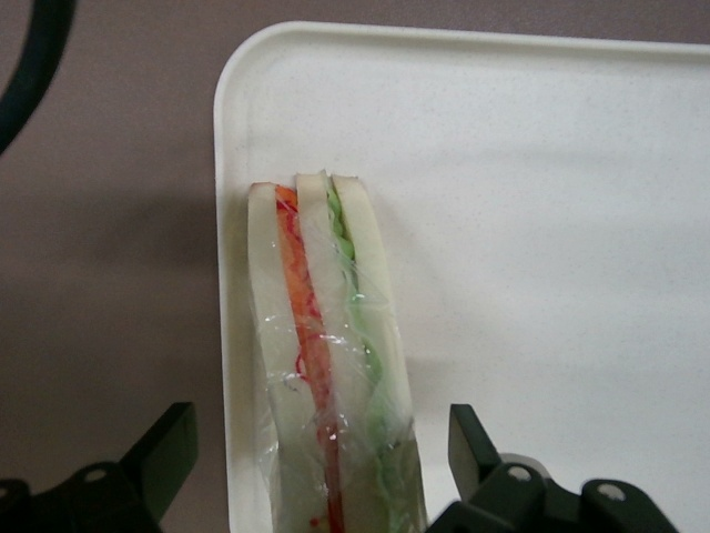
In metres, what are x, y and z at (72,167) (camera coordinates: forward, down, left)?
(0.187, -0.046, 0.125)

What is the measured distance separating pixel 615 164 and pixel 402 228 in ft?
0.31

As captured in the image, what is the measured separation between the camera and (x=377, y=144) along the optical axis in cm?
18.2

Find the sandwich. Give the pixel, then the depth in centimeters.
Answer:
(322, 322), 14.0 centimeters

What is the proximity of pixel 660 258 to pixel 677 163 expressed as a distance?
0.04 meters

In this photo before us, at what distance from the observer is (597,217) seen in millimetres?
189

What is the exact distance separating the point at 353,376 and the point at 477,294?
0.292ft

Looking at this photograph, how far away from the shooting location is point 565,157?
18.2 cm

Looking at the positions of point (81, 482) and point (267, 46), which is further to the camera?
point (267, 46)

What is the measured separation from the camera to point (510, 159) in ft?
0.60

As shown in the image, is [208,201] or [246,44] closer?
[246,44]

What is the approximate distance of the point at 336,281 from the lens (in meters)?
0.15

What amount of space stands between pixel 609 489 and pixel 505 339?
11.2 centimetres

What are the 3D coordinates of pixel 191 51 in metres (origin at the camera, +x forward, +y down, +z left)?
(0.175, -0.090, 0.068)

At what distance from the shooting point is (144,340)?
209mm

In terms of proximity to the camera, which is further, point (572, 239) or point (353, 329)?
point (572, 239)

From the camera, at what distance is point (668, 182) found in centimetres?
18.5

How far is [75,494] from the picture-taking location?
3.83 inches
